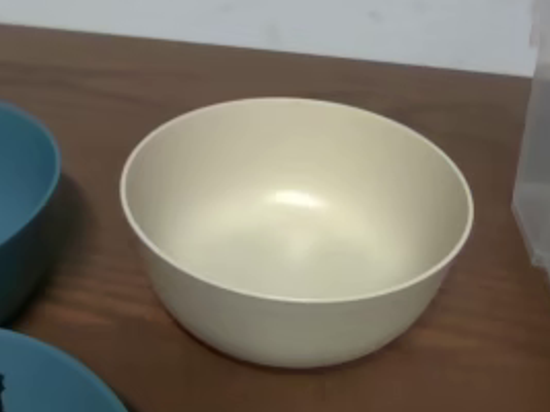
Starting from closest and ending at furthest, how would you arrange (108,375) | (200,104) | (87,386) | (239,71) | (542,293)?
(87,386)
(108,375)
(542,293)
(200,104)
(239,71)

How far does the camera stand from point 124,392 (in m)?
0.30

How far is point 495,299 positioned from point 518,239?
0.203 ft

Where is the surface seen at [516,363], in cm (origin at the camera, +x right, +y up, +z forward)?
(11.7, -7.6, 32.1)

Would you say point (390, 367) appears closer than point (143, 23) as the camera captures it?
Yes

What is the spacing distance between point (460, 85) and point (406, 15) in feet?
0.26

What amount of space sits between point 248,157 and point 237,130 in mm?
18

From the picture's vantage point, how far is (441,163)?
13.32 inches

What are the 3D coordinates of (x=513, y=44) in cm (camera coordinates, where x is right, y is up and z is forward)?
(21.4, 14.5, 57.9)

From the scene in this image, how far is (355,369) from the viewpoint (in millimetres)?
314

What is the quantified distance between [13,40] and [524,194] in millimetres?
454

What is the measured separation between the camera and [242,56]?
0.60m

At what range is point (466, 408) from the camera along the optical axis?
0.30 metres

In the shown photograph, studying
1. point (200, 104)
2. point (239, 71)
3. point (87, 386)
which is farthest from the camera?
point (239, 71)

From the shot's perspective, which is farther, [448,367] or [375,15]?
[375,15]

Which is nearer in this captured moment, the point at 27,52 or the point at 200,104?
the point at 200,104

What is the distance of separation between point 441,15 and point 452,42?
28 millimetres

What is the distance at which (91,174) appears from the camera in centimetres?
43.5

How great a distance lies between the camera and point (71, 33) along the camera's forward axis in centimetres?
61.9

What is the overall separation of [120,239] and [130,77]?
0.702 ft

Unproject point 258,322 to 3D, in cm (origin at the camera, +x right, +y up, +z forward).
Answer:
(-0.6, -4.6, 26.9)

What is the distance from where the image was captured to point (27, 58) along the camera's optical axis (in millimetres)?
572

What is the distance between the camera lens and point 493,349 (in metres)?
0.33
